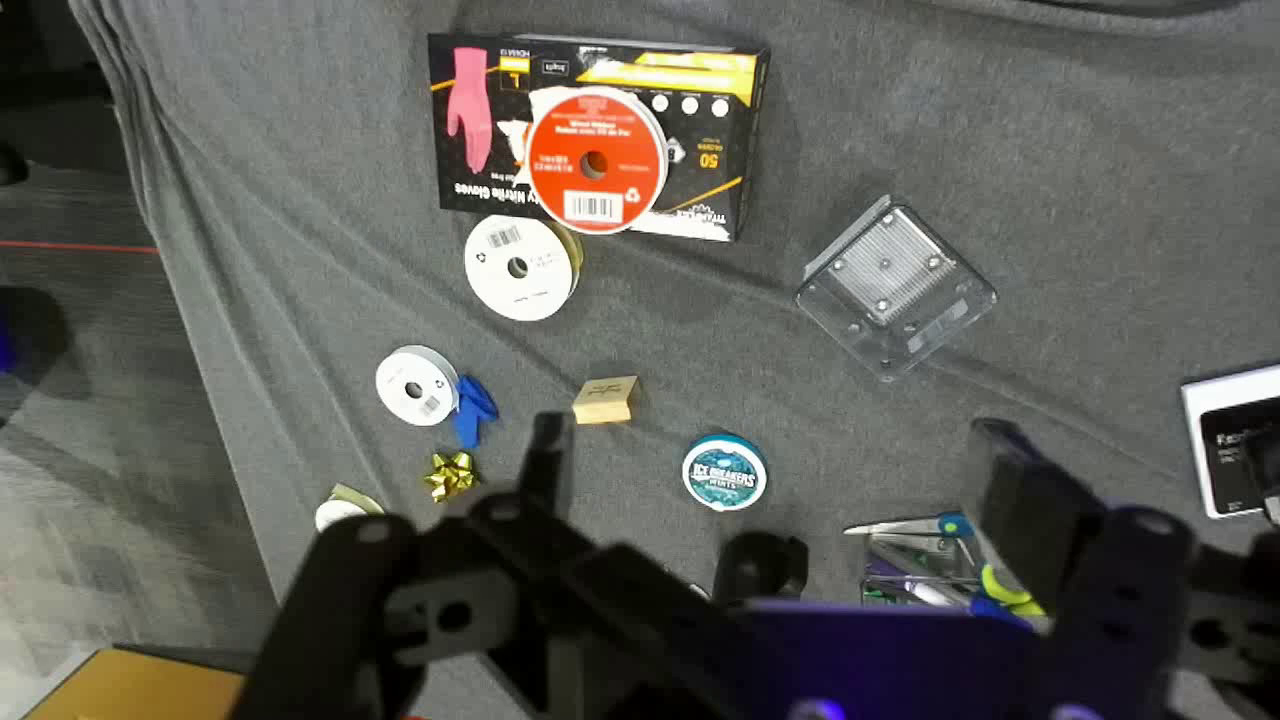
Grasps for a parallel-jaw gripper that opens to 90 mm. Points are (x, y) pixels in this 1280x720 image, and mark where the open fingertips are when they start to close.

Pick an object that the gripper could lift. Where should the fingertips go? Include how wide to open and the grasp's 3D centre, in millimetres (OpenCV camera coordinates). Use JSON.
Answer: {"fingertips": [[607, 365], [623, 424]], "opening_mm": 62, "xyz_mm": [-22, 29, 676]}

